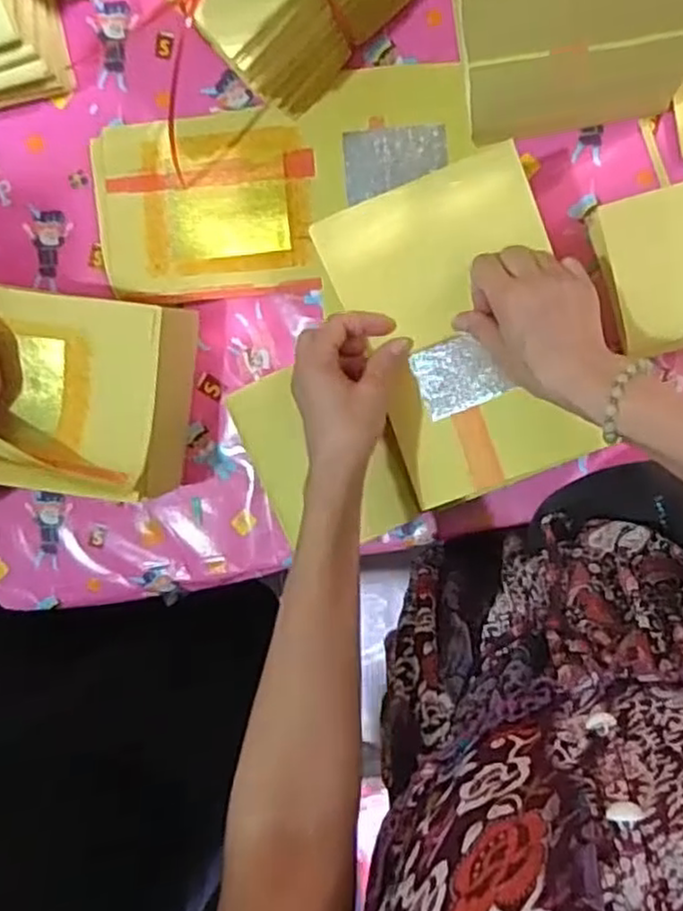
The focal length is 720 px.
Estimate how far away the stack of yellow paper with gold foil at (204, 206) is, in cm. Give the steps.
Edge pixels: (94, 197), (314, 197)
Physical size ≈ 19.6 cm
Size in pixels = 314 − 94 = 220 px
Depth = focal length × physical size / size in pixels = 720 × 19.6 / 220 = 64.1 cm
